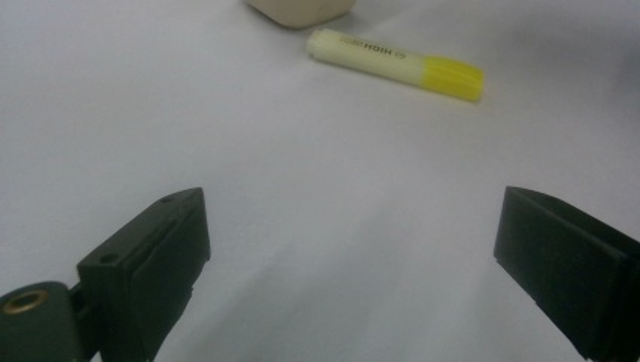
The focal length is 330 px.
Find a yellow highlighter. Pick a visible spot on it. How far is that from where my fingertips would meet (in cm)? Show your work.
Where the fingertips would meet: pixel (348, 202), depth: about 11.4 cm
Yellow highlighter: pixel (441, 74), depth: about 21.3 cm
Ahead = object depth - fingertip depth = 21.3 - 11.4 = 9.9 cm
Right of the fingertips: about 7.0 cm
Down from the fingertips: about -7.7 cm
Total distance = sqrt(ahead^2 + right^2 + down^2) = sqrt(9.9^2 + 7.0^2 + (-7.7)^2) = 14.4 cm
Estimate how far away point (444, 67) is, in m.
0.21
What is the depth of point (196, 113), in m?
0.19
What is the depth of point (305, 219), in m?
0.15
